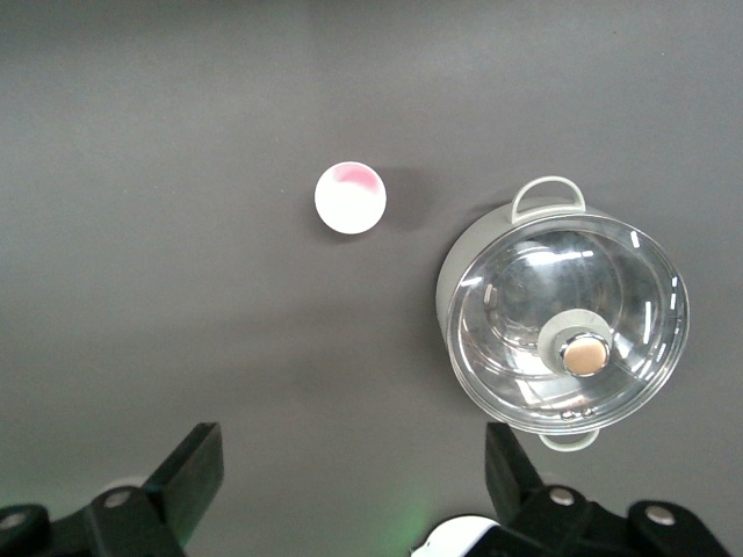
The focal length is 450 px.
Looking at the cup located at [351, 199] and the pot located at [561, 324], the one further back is the cup.
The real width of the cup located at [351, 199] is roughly 8.5 cm.
